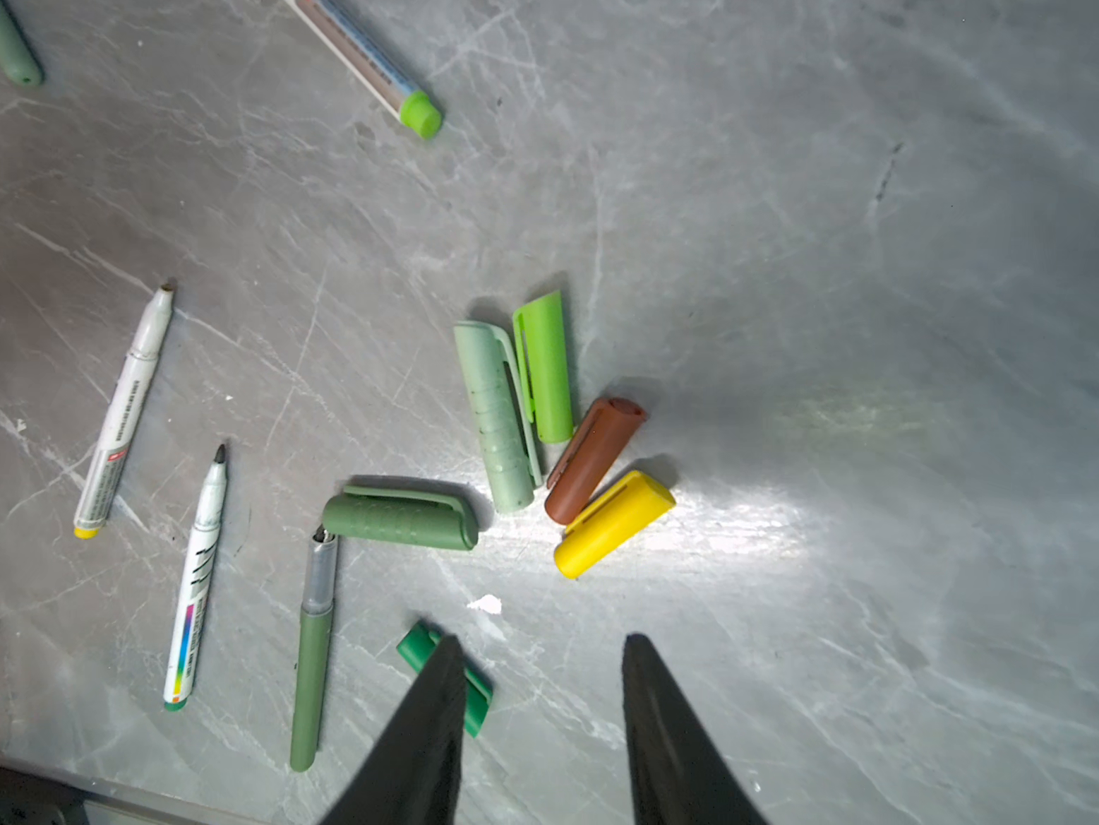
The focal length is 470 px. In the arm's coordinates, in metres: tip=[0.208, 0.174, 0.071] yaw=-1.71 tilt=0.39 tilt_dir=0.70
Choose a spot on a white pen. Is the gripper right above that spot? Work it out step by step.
White pen: pixel (142, 358)
Spot straight below the gripper: (598, 531)
Offset right in the picture ≈ -0.185 m
Offset up in the picture ≈ 0.041 m
Picture right, in the arm's axes = (cos(yaw), sin(yaw)) = (cos(-1.71), sin(-1.71)) = (-0.139, -0.990)
Picture up, in the arm's axes = (-sin(yaw), cos(yaw)) = (0.990, -0.139)
Move = offset right × picture right + offset up × picture up = -0.185 × (-0.139, -0.990) + 0.041 × (0.990, -0.139) = (0.066, 0.177) m
New position = tip + move = (0.208, 0.174) + (0.066, 0.177) = (0.274, 0.351) m
Length of the move = √(0.066² + 0.177²) = 0.189 m
Lined up (within 0.02 m)? 0.189 ≥ 0.02, so no
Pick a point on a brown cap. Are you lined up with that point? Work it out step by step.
Brown cap: pixel (613, 420)
Spot straight below the gripper: (598, 531)
Offset right in the picture ≈ 0.003 m
Offset up in the picture ≈ 0.034 m
Picture right, in the arm's axes = (cos(yaw), sin(yaw)) = (cos(-1.71), sin(-1.71)) = (-0.139, -0.990)
Picture up, in the arm's axes = (-sin(yaw), cos(yaw)) = (0.990, -0.139)
Move = offset right × picture right + offset up × picture up = 0.003 × (-0.139, -0.990) + 0.034 × (0.990, -0.139) = (0.033, -0.008) m
New position = tip + move = (0.208, 0.174) + (0.033, -0.008) = (0.241, 0.166) m
Length of the move = √(0.033² + (-0.008)²) = 0.034 m
Lined up (within 0.02 m)? 0.034 ≥ 0.02, so no
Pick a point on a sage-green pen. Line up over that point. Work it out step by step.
Sage-green pen: pixel (316, 608)
Spot straight below the gripper: (598, 531)
Offset right in the picture ≈ -0.110 m
Offset up in the picture ≈ -0.048 m
Picture right, in the arm's axes = (cos(yaw), sin(yaw)) = (cos(-1.71), sin(-1.71)) = (-0.139, -0.990)
Picture up, in the arm's axes = (-sin(yaw), cos(yaw)) = (0.990, -0.139)
Move = offset right × picture right + offset up × picture up = -0.110 × (-0.139, -0.990) + (-0.048) × (0.990, -0.139) = (-0.032, 0.116) m
New position = tip + move = (0.208, 0.174) + (-0.032, 0.116) = (0.176, 0.290) m
Length of the move = √((-0.032)² + 0.116²) = 0.120 m
Lined up before the move (within 0.02 m)? 0.120 ≥ 0.02, so no
